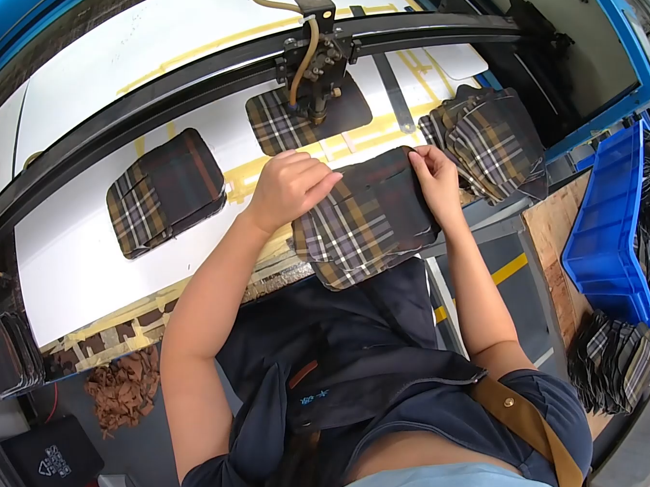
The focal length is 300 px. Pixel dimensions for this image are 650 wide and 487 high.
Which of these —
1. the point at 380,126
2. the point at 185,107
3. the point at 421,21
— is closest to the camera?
the point at 185,107

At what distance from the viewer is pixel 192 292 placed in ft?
1.146

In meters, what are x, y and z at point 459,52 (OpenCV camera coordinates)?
(0.290, -0.418, 0.502)

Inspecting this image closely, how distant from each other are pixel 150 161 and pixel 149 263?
0.522 ft

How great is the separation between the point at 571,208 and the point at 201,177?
2.574 feet

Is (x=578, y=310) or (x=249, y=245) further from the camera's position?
(x=578, y=310)

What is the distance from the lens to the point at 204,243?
41.7 cm

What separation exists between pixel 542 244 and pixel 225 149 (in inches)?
25.26

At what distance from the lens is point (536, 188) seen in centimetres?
47.3

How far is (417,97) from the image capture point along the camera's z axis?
488mm

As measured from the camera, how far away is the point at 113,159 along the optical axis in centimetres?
40.0

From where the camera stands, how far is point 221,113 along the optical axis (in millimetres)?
449

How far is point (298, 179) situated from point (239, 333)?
42.4cm

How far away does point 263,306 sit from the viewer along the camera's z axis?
682 mm

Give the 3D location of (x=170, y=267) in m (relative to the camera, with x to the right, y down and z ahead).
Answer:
(-0.232, 0.037, 0.401)

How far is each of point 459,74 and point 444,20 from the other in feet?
0.600

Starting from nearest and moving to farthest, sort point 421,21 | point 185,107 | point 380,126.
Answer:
1. point 185,107
2. point 421,21
3. point 380,126

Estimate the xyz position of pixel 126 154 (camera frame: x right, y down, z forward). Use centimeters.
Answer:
(-34.1, -14.7, 40.8)

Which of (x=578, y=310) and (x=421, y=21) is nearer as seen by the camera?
(x=421, y=21)

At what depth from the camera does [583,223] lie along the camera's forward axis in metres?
0.493

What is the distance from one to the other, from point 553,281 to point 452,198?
0.347m

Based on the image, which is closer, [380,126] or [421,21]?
[421,21]

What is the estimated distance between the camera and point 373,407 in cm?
28.8
